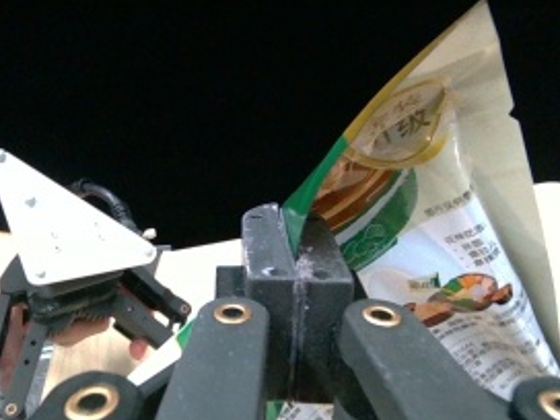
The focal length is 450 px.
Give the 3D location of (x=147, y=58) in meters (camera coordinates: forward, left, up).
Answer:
(0.865, 0.264, 0.301)

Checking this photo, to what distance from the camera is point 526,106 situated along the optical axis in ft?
3.713

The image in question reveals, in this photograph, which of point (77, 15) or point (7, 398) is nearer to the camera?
point (7, 398)

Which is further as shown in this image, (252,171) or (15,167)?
(252,171)

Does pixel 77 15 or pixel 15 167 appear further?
pixel 77 15

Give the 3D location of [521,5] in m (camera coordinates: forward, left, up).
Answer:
(0.995, -0.509, 0.434)

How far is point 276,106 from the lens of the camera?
37.85 inches

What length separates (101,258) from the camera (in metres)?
0.213

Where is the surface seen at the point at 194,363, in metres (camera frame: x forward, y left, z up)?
(0.060, 0.012, -0.021)

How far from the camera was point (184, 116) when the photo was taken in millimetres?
936

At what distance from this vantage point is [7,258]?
0.909 ft

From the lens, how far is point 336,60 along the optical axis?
938mm

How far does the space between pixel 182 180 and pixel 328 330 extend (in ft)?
3.161

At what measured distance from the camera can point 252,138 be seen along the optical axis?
99.0cm

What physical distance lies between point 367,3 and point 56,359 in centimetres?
83.3

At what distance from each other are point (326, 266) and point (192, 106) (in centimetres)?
89.6

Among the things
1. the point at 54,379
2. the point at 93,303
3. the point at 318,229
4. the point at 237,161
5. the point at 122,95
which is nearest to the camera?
the point at 318,229

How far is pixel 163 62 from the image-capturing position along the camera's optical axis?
2.869ft

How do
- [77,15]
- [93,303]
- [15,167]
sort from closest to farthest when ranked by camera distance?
1. [15,167]
2. [93,303]
3. [77,15]

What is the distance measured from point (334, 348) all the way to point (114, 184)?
99.3cm

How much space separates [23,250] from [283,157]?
85.0 cm

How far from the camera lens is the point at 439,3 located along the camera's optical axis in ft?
3.031
